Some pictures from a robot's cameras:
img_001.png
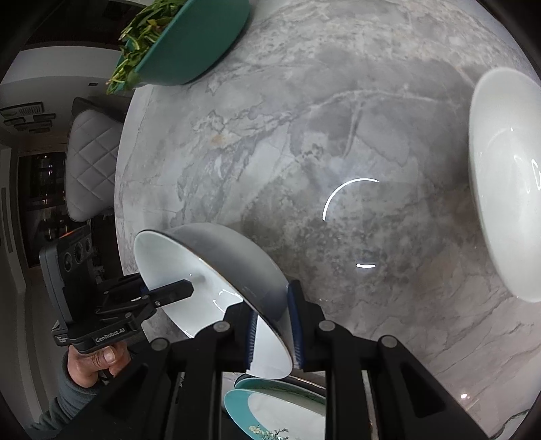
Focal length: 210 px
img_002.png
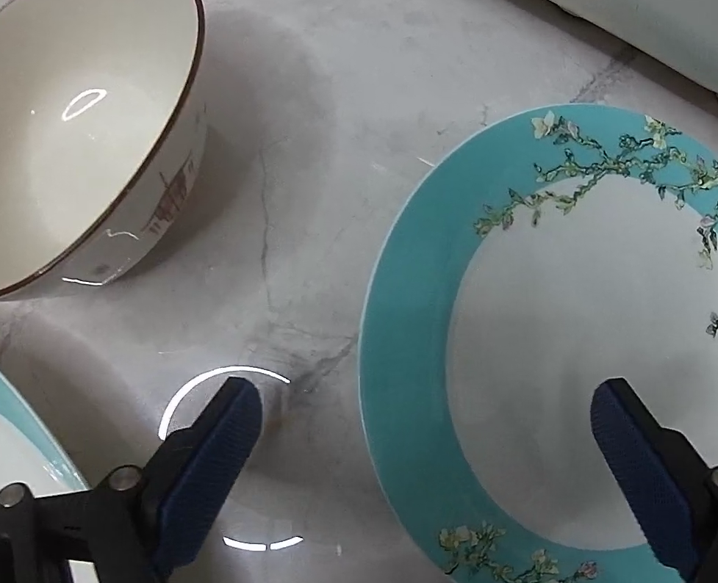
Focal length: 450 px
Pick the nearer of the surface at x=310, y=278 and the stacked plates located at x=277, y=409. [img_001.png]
the surface at x=310, y=278
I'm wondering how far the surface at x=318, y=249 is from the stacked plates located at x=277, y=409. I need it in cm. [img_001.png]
23.4 centimetres
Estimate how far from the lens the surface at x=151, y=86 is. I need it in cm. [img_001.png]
24.8 centimetres
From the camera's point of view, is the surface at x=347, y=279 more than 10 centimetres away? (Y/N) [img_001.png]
Y
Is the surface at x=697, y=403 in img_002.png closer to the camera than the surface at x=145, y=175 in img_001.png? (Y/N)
Y
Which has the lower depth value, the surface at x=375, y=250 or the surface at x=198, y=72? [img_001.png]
the surface at x=375, y=250
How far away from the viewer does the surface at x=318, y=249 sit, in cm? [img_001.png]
15.5 centimetres
